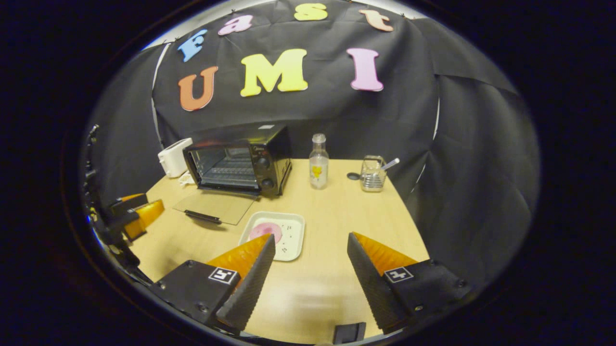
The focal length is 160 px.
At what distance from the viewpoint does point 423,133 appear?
25.19 inches

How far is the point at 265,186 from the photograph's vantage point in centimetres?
43.2

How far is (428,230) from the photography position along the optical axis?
2.111 feet

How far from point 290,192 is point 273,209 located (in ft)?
0.320

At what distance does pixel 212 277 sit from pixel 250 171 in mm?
511

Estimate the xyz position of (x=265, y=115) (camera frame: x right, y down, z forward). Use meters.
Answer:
(-0.211, -0.343, 0.680)

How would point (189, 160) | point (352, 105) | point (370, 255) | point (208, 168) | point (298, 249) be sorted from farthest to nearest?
point (352, 105) → point (208, 168) → point (189, 160) → point (298, 249) → point (370, 255)

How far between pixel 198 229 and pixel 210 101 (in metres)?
0.707

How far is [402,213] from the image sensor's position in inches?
15.21

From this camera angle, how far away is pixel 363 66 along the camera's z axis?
50.6 cm

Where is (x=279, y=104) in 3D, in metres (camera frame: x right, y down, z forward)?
(-0.135, -0.394, 0.647)

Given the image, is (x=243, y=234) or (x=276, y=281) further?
(x=243, y=234)

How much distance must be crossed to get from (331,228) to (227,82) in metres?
0.860

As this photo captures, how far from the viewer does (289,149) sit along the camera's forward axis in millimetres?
594

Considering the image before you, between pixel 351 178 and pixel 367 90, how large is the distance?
48.5 centimetres

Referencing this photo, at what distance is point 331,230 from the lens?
1.172ft

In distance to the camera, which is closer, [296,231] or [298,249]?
[298,249]

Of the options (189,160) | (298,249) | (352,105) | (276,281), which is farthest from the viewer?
(352,105)

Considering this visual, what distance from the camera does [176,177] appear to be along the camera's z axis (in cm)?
60.4

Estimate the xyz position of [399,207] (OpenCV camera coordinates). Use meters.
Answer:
(0.282, 0.107, 0.408)

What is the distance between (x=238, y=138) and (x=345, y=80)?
553 mm

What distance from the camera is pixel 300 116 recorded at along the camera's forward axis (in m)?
0.673

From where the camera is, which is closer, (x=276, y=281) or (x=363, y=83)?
(x=276, y=281)
